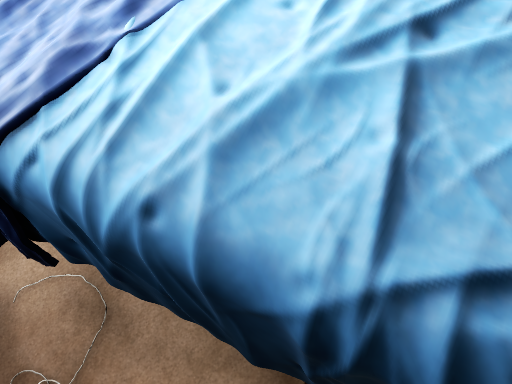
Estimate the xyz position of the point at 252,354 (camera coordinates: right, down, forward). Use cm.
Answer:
(-0.9, 39.7, 111.6)

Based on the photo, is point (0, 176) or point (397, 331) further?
point (0, 176)

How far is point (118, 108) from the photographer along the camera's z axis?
3.507 ft

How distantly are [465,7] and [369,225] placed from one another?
62.8 centimetres

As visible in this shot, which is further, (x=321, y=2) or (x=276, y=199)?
(x=321, y=2)

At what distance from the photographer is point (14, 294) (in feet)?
5.554

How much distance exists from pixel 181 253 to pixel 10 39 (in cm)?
80.1

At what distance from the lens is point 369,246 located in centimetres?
76.9

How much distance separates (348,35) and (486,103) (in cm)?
32.6

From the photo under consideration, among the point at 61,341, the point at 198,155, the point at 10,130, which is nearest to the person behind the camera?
the point at 198,155

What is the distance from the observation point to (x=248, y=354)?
3.717 ft

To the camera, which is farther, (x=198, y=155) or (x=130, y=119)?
(x=130, y=119)

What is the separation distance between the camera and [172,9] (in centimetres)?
123.8

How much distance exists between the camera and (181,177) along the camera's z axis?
0.931 meters

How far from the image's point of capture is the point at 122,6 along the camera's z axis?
1217 millimetres

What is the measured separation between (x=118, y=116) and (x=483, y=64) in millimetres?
809

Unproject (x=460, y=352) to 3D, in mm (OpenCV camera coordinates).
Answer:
(308, 242, 689)

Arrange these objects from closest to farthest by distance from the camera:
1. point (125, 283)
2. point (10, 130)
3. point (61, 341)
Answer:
point (10, 130), point (125, 283), point (61, 341)

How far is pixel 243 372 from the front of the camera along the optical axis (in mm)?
1411

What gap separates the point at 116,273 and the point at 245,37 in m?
0.686

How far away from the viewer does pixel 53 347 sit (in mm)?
1553

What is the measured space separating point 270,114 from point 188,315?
1.768 feet

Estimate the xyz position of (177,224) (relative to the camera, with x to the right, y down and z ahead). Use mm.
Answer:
(-156, 65, 909)
